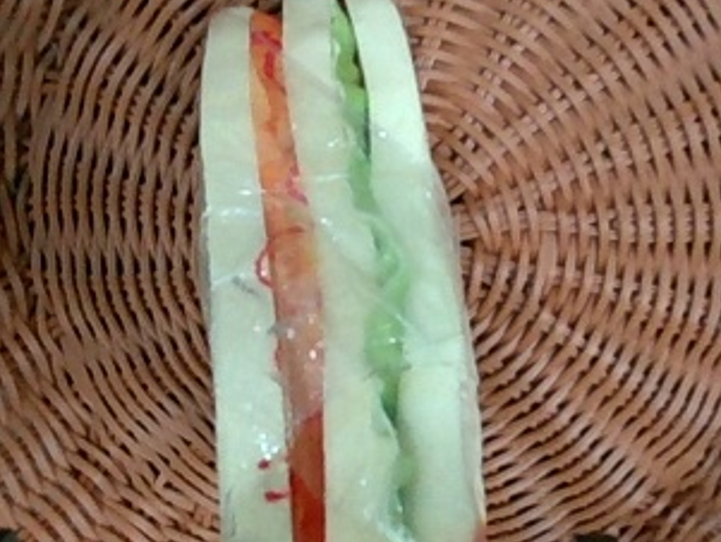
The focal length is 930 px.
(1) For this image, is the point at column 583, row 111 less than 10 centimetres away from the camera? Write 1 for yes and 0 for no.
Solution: 0
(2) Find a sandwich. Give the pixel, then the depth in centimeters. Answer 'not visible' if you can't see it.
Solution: column 329, row 334, 17.0 centimetres
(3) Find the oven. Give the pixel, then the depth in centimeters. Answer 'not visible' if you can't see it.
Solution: not visible
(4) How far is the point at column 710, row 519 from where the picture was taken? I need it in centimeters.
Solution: 25.4 centimetres
